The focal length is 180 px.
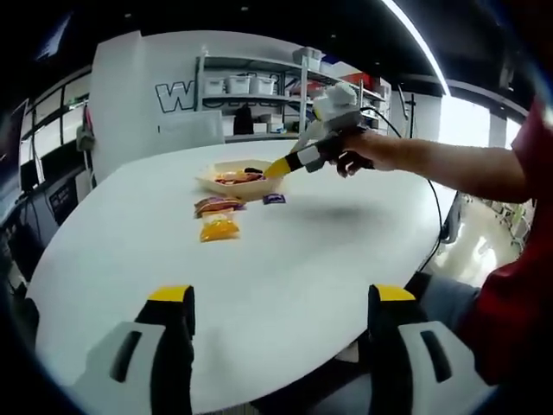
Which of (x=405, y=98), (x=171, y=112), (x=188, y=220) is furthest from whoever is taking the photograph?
(x=405, y=98)

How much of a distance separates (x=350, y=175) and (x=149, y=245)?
342 millimetres

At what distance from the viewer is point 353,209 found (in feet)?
1.072

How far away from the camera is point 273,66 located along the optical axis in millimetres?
2156

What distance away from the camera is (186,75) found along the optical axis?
6.016ft

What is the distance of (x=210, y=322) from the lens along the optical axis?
12.8cm

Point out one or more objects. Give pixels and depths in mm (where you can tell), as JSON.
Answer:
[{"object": "yellow packet", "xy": [218, 228], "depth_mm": 236}, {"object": "small purple snack packet", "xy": [274, 198], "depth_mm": 355}, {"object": "brown-purple packet", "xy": [215, 206], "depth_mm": 290}, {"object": "cream tray", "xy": [208, 178]}]

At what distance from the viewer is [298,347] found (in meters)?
0.112

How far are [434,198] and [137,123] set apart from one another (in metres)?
2.916

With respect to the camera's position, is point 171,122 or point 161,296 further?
point 171,122

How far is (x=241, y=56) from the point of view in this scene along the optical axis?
1717 millimetres

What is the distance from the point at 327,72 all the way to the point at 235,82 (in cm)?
172.5

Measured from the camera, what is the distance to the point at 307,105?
9.251 ft

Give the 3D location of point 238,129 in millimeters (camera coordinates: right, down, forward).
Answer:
(-592, -1132, 2411)

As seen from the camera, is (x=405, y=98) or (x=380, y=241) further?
(x=405, y=98)

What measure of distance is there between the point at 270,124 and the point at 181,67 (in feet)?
5.487

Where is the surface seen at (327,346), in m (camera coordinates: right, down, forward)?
(0.038, 0.111, 0.112)

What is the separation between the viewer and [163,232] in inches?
9.41
